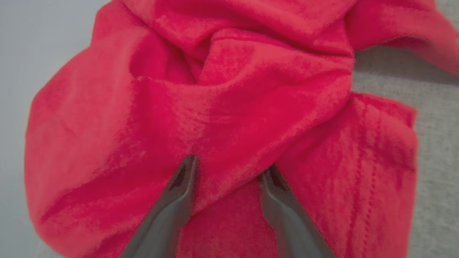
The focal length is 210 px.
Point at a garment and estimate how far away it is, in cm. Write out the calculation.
Location: (207, 78)
Opposite edges: (25, 142), (417, 142)
Apparent size = 417 - 25 = 392 px
True size ≈ 17.6 cm
Distance = focal length * true size / apparent size = 210 * 17.6 / 392 = 9.4 cm
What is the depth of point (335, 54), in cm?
8.3
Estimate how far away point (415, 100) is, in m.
0.09
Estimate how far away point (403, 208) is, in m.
0.07
